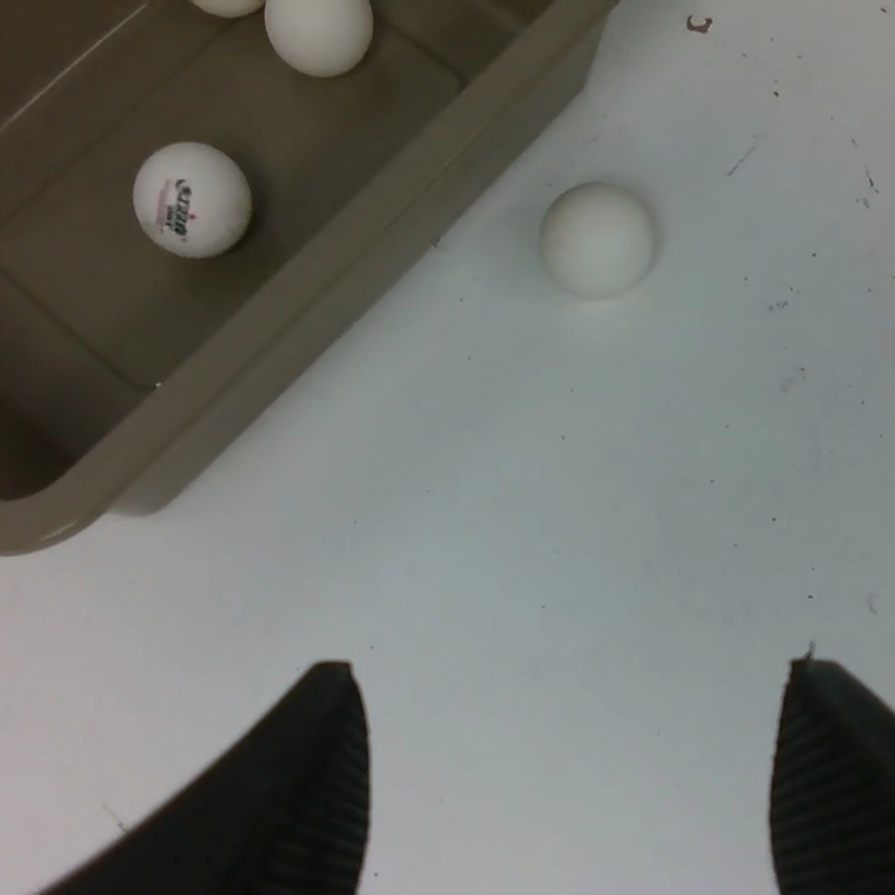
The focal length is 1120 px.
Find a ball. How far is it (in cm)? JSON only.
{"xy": [189, 188], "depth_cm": 39.1}
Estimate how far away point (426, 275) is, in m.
0.423
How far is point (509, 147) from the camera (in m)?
0.406
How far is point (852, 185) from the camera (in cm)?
42.9
